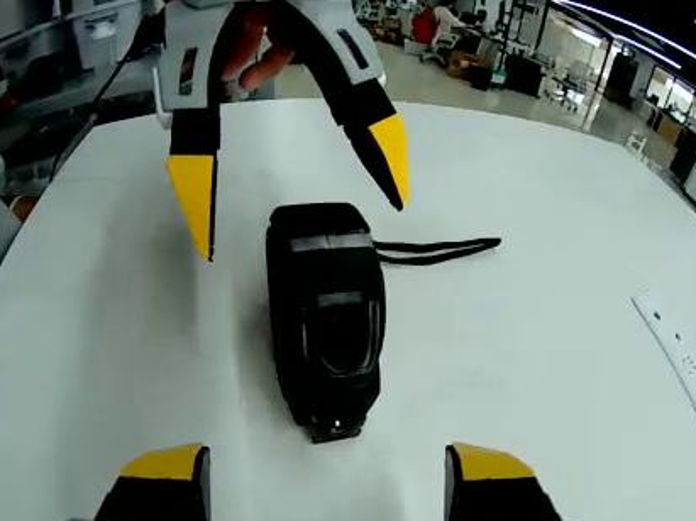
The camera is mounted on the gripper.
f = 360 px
**Question:** What is the Euclidean distance between point [146, 56] and point [505, 183] (meters)?
**Answer:** 1.142

**Question:** how far away is point [412, 279] from the camera in this shot
(Unit: meters)
**Answer:** 0.243

**Question:** ok so point [244, 464] and point [146, 56], which one is further away from the camera in this shot
**Answer:** point [146, 56]

